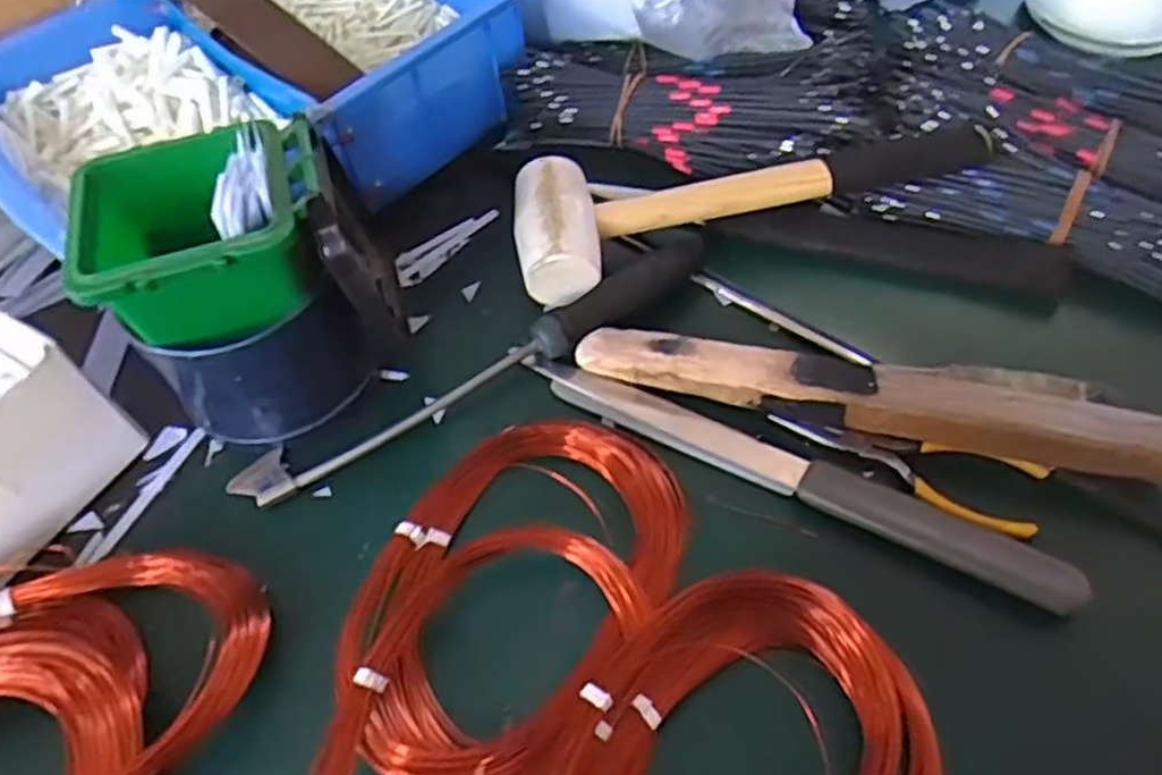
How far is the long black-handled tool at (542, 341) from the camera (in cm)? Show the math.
Edge pixels: (266, 504), (702, 241)
Physical size across the view ≈ 25.6 cm
Size in pixels = √((702 - 266)² + (504 - 241)²) = 509 px
Focal length ≈ 800 px
Distance = focal length × physical size / size in pixels = 800 × 25.6 / 509 = 40.2 cm
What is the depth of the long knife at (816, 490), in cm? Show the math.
Edge pixels: (534, 362), (1088, 599)
Physical size across the view ≈ 27.6 cm
Size in pixels = √((1088 - 534)² + (599 - 362)²) = 603 px
Distance = focal length × physical size / size in pixels = 800 × 27.6 / 603 = 36.6 cm
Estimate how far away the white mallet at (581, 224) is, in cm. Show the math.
Edge pixels: (514, 190), (991, 155)
Physical size across the view ≈ 27.1 cm
Size in pixels = √((991 - 514)² + (190 - 155)²) = 478 px
Distance = focal length × physical size / size in pixels = 800 × 27.1 / 478 = 45.4 cm
